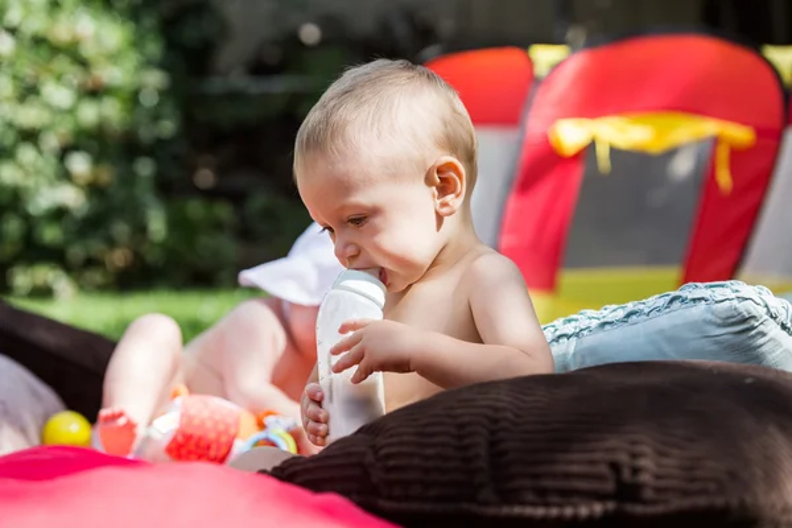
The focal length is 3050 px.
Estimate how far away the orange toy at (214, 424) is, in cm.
268.4
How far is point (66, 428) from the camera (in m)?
2.795
